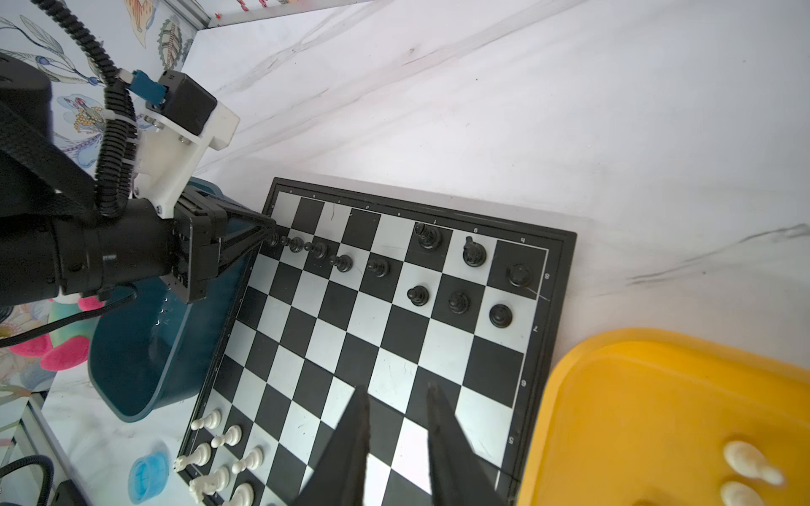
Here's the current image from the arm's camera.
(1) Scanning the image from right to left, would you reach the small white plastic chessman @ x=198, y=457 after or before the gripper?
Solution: After
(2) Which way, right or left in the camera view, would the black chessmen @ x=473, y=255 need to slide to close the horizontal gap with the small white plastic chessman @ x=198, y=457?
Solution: Left
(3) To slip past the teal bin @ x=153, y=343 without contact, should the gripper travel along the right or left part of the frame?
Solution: Right
